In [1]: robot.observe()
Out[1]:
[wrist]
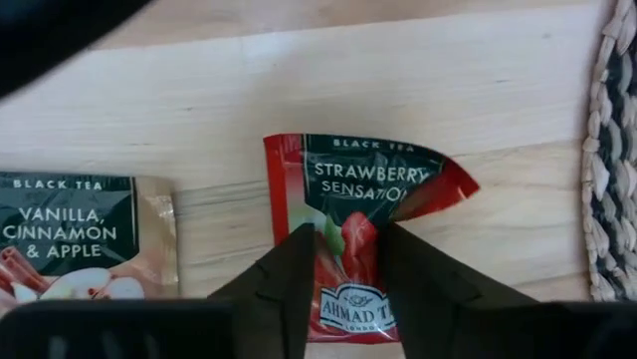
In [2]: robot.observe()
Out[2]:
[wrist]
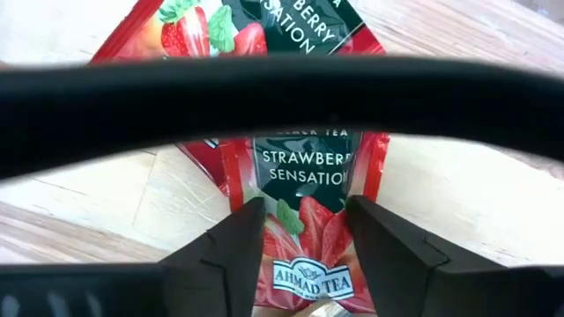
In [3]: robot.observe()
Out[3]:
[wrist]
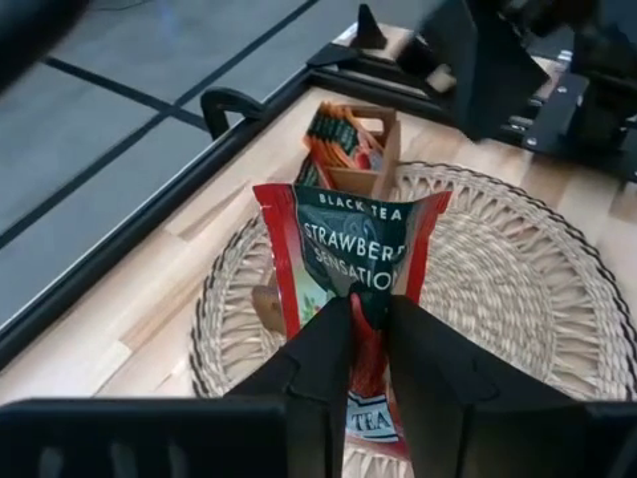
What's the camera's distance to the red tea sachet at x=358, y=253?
About 102 mm.
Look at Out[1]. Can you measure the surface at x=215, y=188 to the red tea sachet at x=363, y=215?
Best guess: 47 mm.
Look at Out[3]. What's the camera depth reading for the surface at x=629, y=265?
Depth: 375 mm.
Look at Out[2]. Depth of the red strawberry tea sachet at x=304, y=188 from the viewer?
The depth is 104 mm.
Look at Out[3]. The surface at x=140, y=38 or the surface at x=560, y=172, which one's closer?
The surface at x=560, y=172, it seems.
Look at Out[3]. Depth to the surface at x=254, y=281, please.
Depth: 416 mm.
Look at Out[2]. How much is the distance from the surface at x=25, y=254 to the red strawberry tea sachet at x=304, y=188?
Around 125 mm, point to point.
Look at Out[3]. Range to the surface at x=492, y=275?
About 383 mm from the camera.
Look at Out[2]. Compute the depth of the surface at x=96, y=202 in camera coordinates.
About 115 mm.
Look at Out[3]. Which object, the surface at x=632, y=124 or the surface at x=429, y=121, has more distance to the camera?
The more distant is the surface at x=429, y=121.
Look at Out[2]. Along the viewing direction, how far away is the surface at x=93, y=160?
109 mm.
